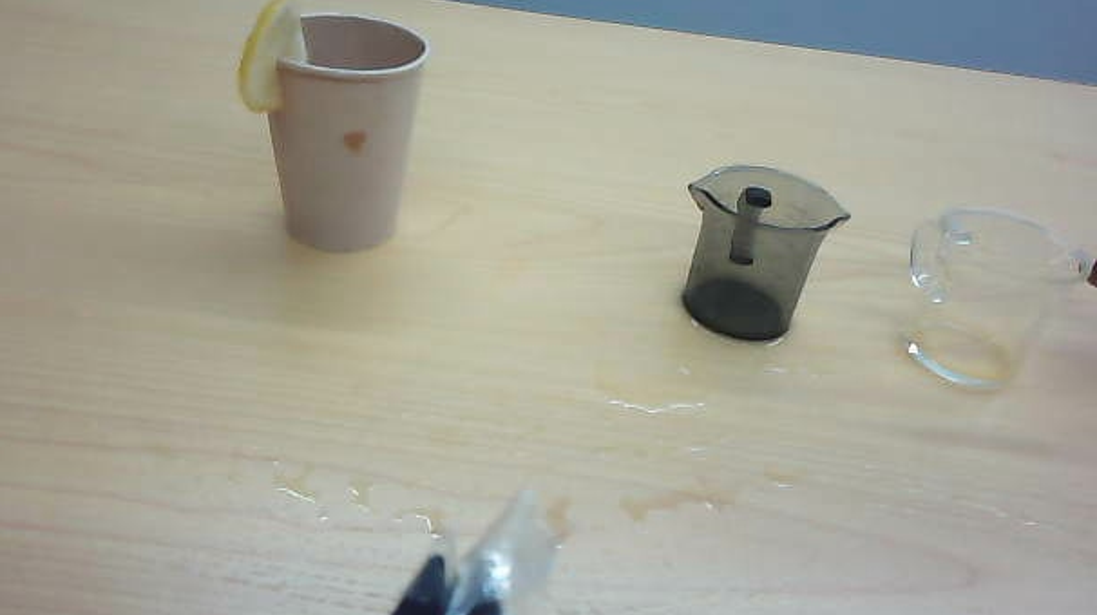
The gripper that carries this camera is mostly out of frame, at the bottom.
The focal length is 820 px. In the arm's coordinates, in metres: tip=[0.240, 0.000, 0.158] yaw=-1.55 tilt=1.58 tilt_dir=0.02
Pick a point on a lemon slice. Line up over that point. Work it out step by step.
Lemon slice: at (270, 56)
Going straight down, the gripper lands: below the image
Error right in the image ≈ -0.095 m
Error up in the image ≈ 0.254 m
Image right, in the arm's axes = (cos(yaw), sin(yaw)) = (cos(-1.55), sin(-1.55)) = (0.021, -1.000)
Image up, in the arm's axes = (-sin(yaw), cos(yaw)) = (1.000, 0.021)
Move = error right × image right + error up × image up = -0.095 × (0.021, -1.000) + 0.254 × (1.000, 0.021) = (0.252, 0.100) m
New position = tip + move = (0.240, 0.000) + (0.252, 0.100) = (0.492, 0.100) m
Distance to move = √(0.252² + 0.100²) = 0.271 m
Lined up already (within 0.02 m)? 0.271 ≥ 0.02, so no
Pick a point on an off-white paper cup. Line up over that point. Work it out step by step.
Off-white paper cup: at (346, 132)
Going straight down, the gripper lands: below the image
Error right in the image ≈ -0.069 m
Error up in the image ≈ 0.264 m
Image right, in the arm's axes = (cos(yaw), sin(yaw)) = (cos(-1.55), sin(-1.55)) = (0.021, -1.000)
Image up, in the arm's axes = (-sin(yaw), cos(yaw)) = (1.000, 0.021)
Move = error right × image right + error up × image up = -0.069 × (0.021, -1.000) + 0.264 × (1.000, 0.021) = (0.263, 0.075) m
New position = tip + move = (0.240, 0.000) + (0.263, 0.075) = (0.503, 0.075) m
Distance to move = √(0.263² + 0.075²) = 0.273 m
Lined up already (within 0.02 m)? 0.273 ≥ 0.02, so no
